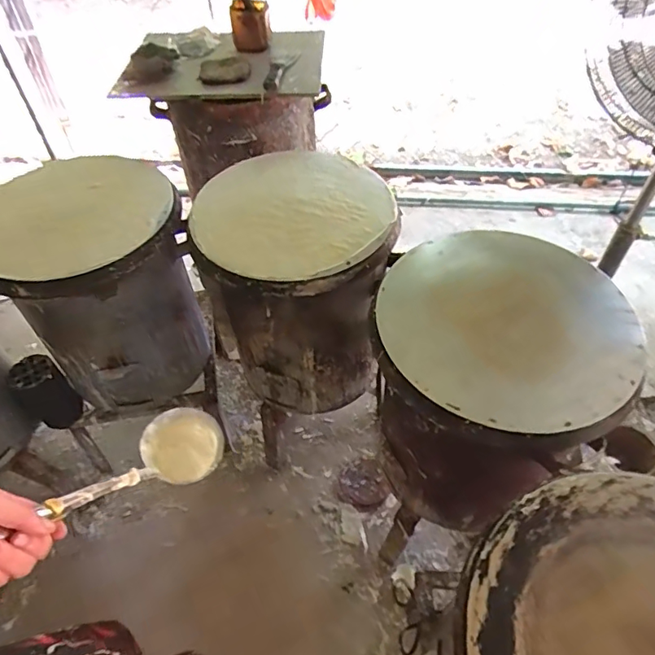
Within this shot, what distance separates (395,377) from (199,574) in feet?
3.090

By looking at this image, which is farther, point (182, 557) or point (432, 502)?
point (182, 557)

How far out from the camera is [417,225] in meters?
2.020

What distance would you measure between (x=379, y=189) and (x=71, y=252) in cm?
64.1

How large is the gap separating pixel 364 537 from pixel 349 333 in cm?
63.3

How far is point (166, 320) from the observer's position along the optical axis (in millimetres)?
1129

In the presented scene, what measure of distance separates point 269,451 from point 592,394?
2.932 ft

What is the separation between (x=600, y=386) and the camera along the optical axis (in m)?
0.693

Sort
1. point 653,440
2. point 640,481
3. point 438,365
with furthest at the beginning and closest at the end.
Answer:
point 653,440 → point 438,365 → point 640,481

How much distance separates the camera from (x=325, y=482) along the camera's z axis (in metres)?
1.450

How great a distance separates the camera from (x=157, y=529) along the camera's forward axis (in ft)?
4.473

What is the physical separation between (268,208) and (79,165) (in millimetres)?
467

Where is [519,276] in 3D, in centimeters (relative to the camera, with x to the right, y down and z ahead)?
(32.0, -8.6, 83.2)

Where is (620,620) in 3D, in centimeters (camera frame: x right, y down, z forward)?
(30.4, 30.4, 52.2)

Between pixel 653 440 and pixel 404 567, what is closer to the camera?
pixel 653 440

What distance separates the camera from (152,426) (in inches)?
24.48

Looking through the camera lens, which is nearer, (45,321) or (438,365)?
(438,365)

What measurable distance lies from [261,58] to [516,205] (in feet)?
5.117

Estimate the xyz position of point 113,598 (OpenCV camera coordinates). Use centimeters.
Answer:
(-55.2, 69.9, 128.0)

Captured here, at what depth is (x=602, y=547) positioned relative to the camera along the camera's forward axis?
55.5 centimetres

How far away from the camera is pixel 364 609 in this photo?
125.3 cm

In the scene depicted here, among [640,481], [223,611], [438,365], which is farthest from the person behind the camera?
[223,611]

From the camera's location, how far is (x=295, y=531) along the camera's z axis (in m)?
1.373
